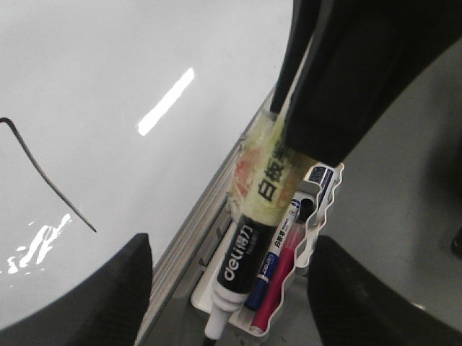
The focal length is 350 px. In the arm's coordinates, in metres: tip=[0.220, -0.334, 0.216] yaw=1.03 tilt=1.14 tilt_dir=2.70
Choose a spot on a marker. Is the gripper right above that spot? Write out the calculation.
Marker: pixel (242, 255)
Spot straight below the gripper: (230, 259)
Error right in the image ≈ 0.007 m
Error up in the image ≈ -0.008 m
Image right, in the arm's axes = (cos(yaw), sin(yaw)) = (cos(1.03), sin(1.03)) = (0.515, 0.857)
Image up, in the arm's axes = (-sin(yaw), cos(yaw)) = (-0.857, 0.515)
Move = error right × image right + error up × image up = 0.007 × (0.515, 0.857) + (-0.008) × (-0.857, 0.515) = (0.010, 0.002) m
Target = tip + move = (0.220, -0.334) + (0.010, 0.002) = (0.230, -0.332) m
Distance to move = √(0.010² + 0.002²) = 0.010 m
Lined up (within 0.02 m)? 0.010 < 0.02, so yes
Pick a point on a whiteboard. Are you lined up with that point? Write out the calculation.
Whiteboard: pixel (109, 65)
Spot straight below the gripper: (230, 259)
Error right in the image ≈ -0.088 m
Error up in the image ≈ 0.160 m
Image right, in the arm's axes = (cos(yaw), sin(yaw)) = (cos(1.03), sin(1.03)) = (0.515, 0.857)
Image up, in the arm's axes = (-sin(yaw), cos(yaw)) = (-0.857, 0.515)
Move = error right × image right + error up × image up = -0.088 × (0.515, 0.857) + 0.160 × (-0.857, 0.515) = (-0.182, 0.007) m
Target = tip + move = (0.220, -0.334) + (-0.182, 0.007) = (0.038, -0.327) m
Distance to move = √((-0.182)² + 0.007²) = 0.182 m
Lined up (within 0.02 m)? 0.182 ≥ 0.02, so no
